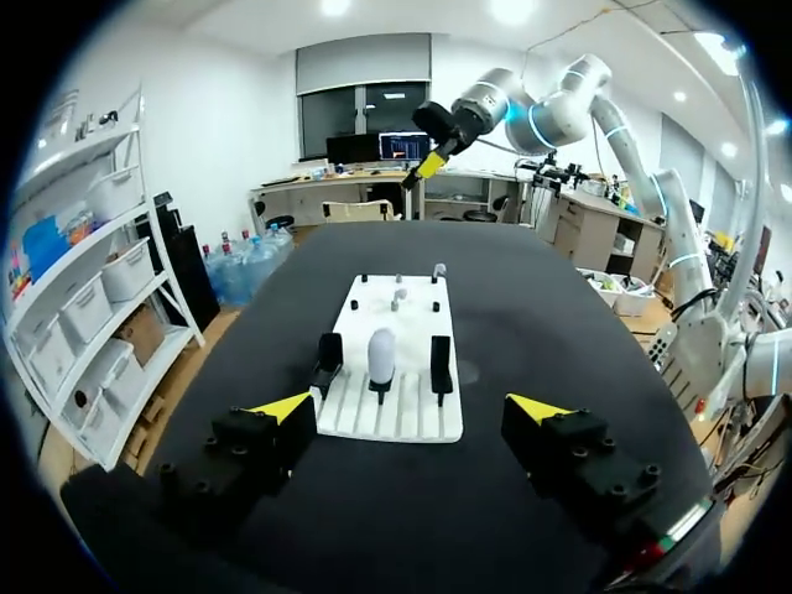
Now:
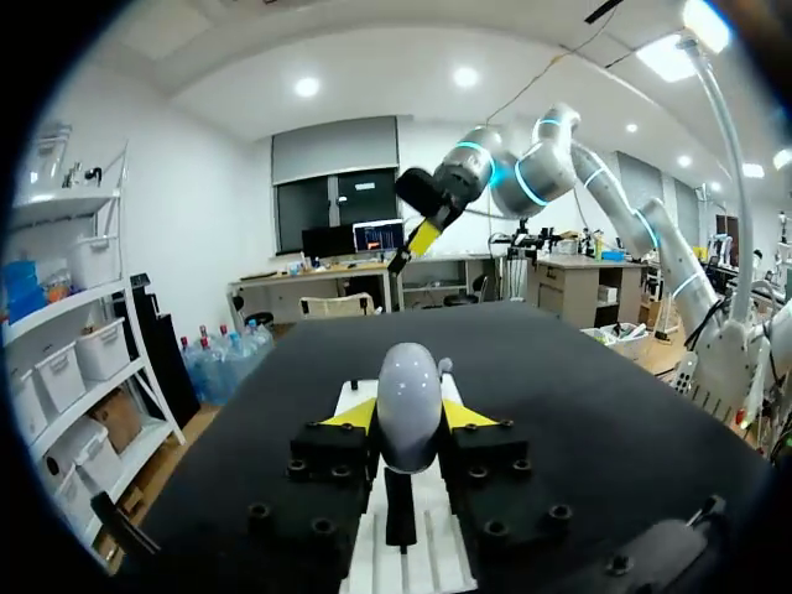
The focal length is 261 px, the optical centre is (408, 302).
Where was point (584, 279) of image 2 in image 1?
[603, 223]
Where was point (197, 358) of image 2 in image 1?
[218, 263]
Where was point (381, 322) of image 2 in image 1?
[394, 232]
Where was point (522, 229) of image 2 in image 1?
[550, 160]
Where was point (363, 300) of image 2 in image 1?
[383, 206]
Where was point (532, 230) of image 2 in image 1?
[560, 163]
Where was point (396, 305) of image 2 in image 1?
[416, 213]
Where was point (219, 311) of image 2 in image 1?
[241, 216]
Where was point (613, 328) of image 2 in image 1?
[622, 279]
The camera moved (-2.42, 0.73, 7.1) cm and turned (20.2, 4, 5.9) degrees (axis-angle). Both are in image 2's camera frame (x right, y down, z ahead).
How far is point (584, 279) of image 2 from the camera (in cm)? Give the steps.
Same point in image 1: (603, 223)
Lens distortion: too large to triangulate
Estimated depth: about 158.4 cm
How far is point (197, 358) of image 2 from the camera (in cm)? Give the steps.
Same point in image 1: (218, 263)
Lens distortion: too large to triangulate
Estimated depth: about 127.6 cm
